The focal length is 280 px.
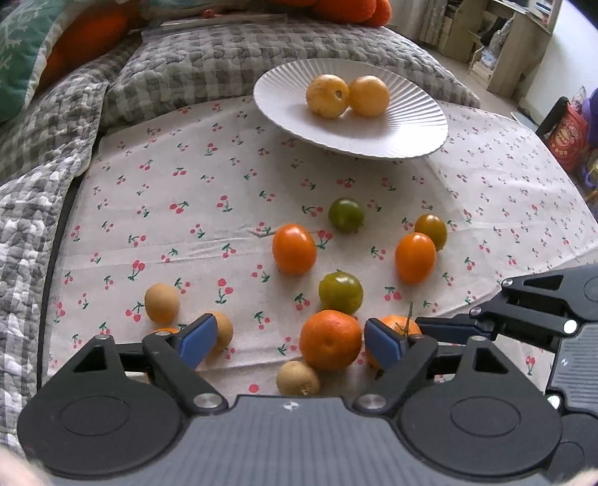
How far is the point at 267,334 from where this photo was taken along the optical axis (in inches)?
7.07

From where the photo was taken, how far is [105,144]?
0.887 ft

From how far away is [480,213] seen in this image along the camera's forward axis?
0.244 metres

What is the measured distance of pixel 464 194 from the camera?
0.254 m

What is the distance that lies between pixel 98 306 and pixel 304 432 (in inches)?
7.98

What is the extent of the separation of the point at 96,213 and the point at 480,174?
0.436m

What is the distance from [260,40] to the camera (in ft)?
0.950

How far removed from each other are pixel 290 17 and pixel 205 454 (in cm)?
55.2

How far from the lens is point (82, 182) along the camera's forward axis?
0.240 m

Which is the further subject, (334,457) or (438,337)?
(438,337)

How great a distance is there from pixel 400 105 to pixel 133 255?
1.081 ft

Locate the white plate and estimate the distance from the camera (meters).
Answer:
(404, 138), 0.250 meters

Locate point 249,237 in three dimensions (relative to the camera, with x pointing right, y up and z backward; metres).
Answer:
(-0.032, 0.014, -0.216)

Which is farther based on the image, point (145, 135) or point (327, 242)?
point (145, 135)

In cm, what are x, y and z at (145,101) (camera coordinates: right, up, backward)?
(-17.9, 19.0, -27.1)

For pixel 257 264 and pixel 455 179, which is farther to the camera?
pixel 455 179

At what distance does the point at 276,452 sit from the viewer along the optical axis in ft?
0.146

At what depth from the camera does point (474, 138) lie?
1.050ft
